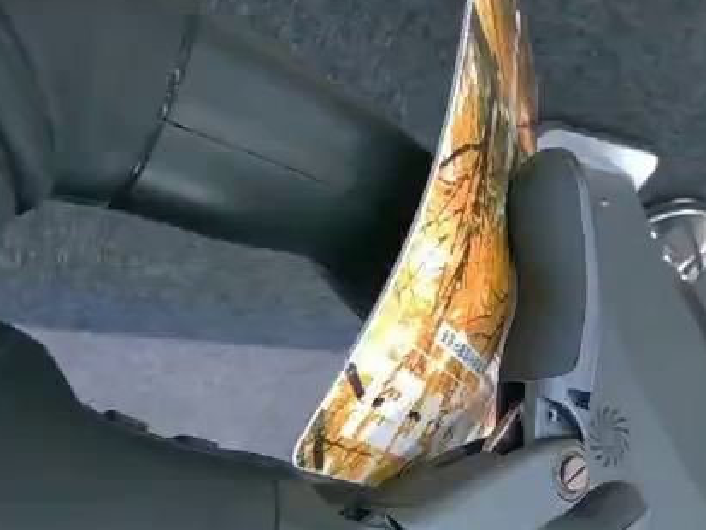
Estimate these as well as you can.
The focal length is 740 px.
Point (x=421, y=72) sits 43 in from the camera.
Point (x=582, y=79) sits 46 in from the camera.
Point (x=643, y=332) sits 43 in from the camera.
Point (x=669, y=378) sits 41 in from the camera.
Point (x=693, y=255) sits 60 in from the camera.
